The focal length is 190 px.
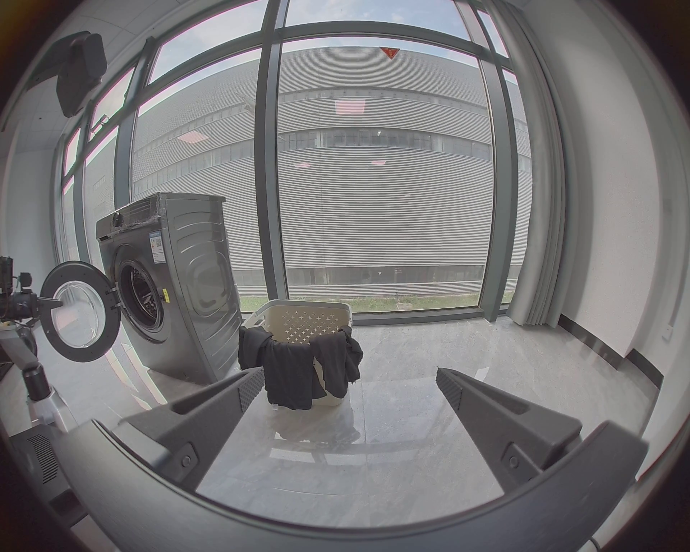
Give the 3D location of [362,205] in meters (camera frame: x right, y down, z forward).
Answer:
(0.099, -0.411, 1.045)

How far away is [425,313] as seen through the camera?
122.9cm

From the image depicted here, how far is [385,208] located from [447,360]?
903 millimetres

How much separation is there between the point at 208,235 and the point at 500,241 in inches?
64.48

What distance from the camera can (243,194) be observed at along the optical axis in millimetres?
1009

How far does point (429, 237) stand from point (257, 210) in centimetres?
102.2

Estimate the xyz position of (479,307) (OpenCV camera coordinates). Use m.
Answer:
(1.020, 0.241, 1.226)

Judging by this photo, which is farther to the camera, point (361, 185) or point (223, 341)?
point (361, 185)

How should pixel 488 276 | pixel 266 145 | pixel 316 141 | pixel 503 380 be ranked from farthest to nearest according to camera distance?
pixel 488 276 → pixel 316 141 → pixel 266 145 → pixel 503 380

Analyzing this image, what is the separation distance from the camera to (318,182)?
1.00m

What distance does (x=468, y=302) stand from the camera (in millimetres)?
1245

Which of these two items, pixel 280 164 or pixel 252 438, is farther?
pixel 280 164

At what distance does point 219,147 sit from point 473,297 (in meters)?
2.04

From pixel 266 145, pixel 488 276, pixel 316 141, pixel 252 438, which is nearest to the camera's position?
pixel 252 438

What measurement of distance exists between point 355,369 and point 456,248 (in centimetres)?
102.4

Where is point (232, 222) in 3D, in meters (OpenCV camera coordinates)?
(-0.721, -0.345, 1.062)

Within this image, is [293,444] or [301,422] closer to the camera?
[293,444]

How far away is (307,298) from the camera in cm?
123.3

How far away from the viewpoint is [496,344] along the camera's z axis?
887 mm

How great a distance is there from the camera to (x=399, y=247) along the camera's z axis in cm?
112.3

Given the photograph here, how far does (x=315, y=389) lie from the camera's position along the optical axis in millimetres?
557

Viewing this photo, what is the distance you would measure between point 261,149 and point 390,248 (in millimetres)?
921

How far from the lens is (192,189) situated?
0.99 metres
